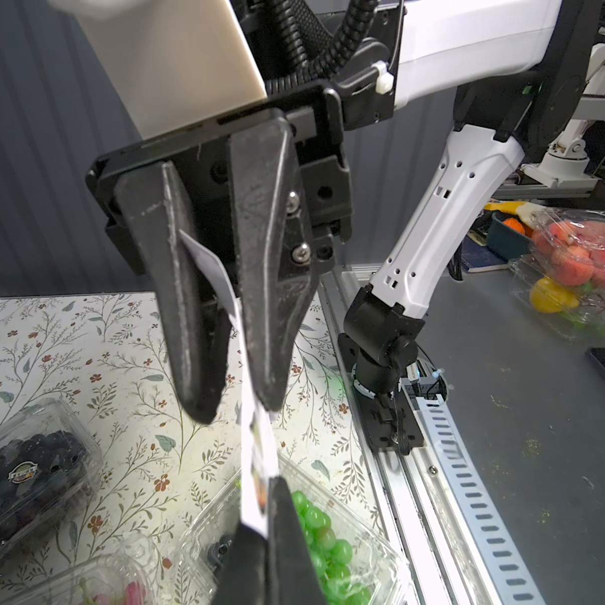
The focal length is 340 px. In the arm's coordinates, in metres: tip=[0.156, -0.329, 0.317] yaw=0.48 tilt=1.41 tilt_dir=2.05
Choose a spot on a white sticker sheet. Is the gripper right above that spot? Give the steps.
White sticker sheet: pixel (261, 472)
Going straight down, the gripper lands: below the picture
Gap right in the picture: about 0.000 m
Gap up in the picture: about -0.004 m
Picture right, in the arm's axes = (cos(yaw), sin(yaw)) = (cos(0.48), sin(0.48)) = (0.887, 0.462)
Picture up, in the arm's axes = (-sin(yaw), cos(yaw)) = (-0.462, 0.887)
Move = gap right * picture right + gap up * picture up = 0.000 * (0.887, 0.462) + (-0.004) * (-0.462, 0.887) = (0.002, -0.004) m
Goal = tip + move = (0.156, -0.329) + (0.002, -0.004) = (0.158, -0.333) m
Distance to move = sqrt(0.002^2 + (-0.004)^2) = 0.004 m
Lined up (within 0.02 m)? 0.004 < 0.02, so yes
